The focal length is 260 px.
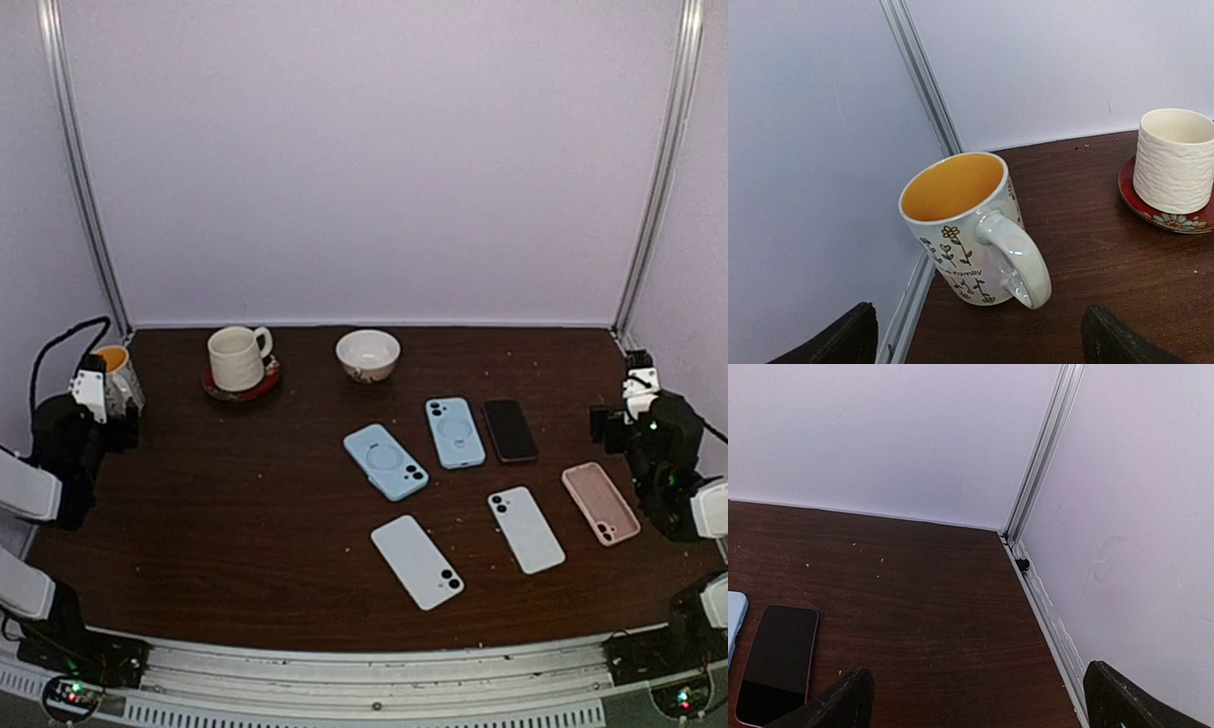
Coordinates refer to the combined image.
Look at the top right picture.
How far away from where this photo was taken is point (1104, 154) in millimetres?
359

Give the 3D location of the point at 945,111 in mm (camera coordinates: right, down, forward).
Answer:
(-62, -151, 472)

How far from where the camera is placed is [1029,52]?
38.2cm

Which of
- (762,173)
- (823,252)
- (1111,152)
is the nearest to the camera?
(762,173)

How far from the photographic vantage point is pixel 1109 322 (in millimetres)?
73

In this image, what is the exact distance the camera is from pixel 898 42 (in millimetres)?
377

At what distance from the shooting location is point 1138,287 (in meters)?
0.187

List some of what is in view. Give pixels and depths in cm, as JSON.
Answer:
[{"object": "flowered mug", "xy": [964, 228], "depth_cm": 16.1}]

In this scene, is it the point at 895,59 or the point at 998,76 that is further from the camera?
the point at 998,76

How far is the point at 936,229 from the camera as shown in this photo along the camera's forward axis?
162 millimetres

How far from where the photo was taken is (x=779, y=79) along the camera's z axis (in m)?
0.174

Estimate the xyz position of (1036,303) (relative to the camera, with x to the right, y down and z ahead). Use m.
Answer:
(0.040, 0.078, 0.160)

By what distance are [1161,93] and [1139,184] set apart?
254mm

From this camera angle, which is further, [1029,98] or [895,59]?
[1029,98]

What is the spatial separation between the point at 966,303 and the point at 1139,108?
0.433 meters

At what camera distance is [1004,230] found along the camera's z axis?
15.2cm

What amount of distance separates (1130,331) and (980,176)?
0.171 metres

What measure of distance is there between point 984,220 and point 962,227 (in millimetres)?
15
